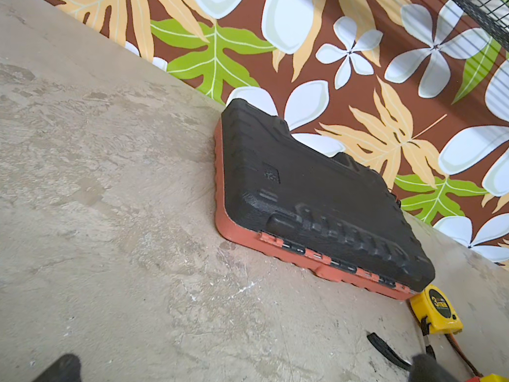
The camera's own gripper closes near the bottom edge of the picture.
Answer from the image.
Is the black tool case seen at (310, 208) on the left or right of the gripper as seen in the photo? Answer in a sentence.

That's right.

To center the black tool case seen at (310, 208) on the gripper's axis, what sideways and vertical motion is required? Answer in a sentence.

You'd move 7 cm right and 7 cm down.

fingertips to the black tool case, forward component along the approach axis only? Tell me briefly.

22 cm in the pointing direction.

